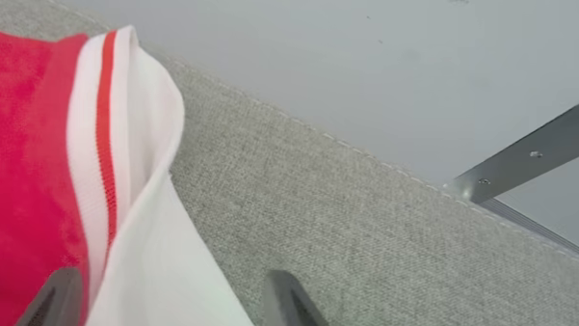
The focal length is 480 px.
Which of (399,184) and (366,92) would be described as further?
(366,92)

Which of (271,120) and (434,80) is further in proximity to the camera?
(434,80)

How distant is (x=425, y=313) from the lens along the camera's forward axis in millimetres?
169

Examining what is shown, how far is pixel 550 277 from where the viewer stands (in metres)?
0.201

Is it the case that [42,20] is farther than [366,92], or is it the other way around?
[366,92]

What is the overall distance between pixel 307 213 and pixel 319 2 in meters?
0.196

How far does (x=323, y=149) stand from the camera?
19.4 cm

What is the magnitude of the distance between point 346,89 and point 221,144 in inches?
8.66

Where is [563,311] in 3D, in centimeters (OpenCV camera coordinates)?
(9.5, 5.3, 19.4)

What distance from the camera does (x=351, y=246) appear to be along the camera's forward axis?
0.172 m

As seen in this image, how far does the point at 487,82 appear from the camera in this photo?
0.357 meters

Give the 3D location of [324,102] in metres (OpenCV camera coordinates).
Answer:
(0.025, -0.046, 0.394)

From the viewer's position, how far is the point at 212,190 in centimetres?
16.3

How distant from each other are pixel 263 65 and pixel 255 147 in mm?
204

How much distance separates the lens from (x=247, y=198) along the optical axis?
0.168 m

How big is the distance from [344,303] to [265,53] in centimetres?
24.7

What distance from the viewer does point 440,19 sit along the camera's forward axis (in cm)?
32.7
